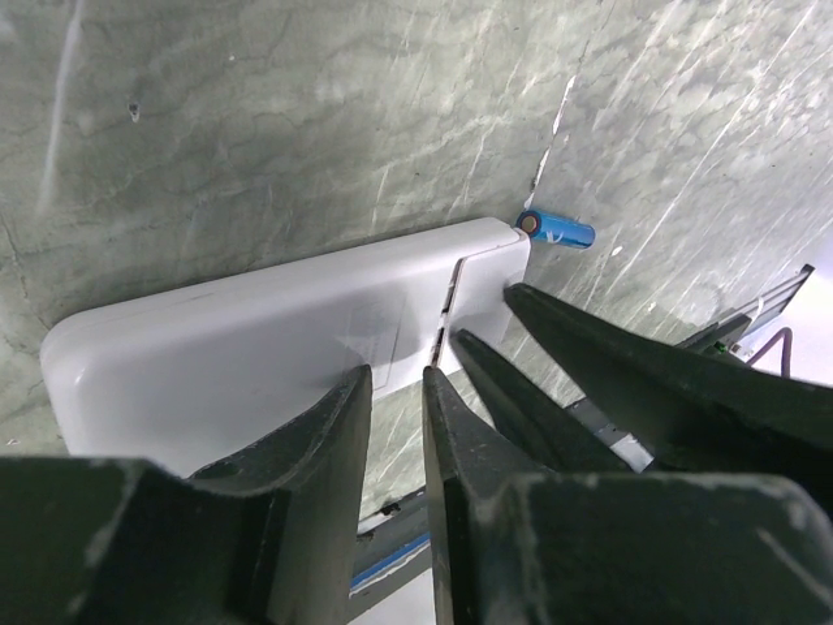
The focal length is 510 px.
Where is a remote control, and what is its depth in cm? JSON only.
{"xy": [260, 352], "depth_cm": 11.8}
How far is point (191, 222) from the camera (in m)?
0.109
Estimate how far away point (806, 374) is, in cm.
68.7
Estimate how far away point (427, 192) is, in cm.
14.8
